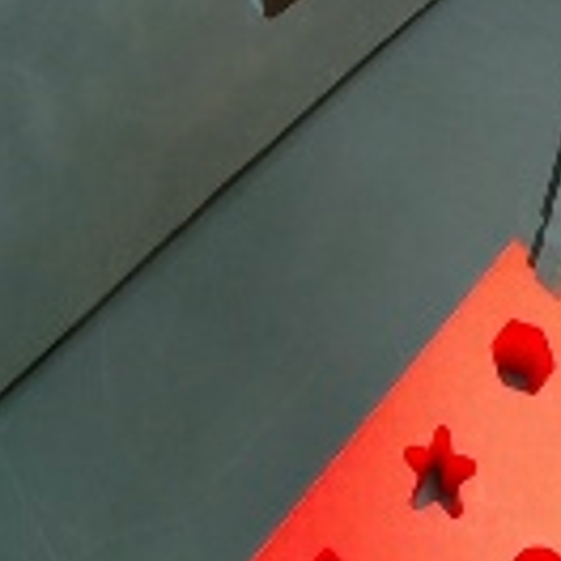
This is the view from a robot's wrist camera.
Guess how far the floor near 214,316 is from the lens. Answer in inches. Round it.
17 in
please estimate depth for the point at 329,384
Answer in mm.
416 mm
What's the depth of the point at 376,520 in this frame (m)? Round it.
0.33 m
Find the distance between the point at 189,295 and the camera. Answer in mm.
452 mm
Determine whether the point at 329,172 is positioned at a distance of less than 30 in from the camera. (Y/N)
Y
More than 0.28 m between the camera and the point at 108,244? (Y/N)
Y
